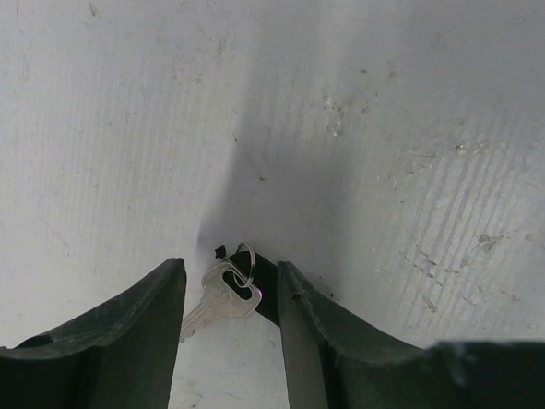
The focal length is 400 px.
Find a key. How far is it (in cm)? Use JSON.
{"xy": [222, 305], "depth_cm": 17.2}
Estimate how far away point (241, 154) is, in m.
0.15
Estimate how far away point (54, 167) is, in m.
0.18
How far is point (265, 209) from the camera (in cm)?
15.6
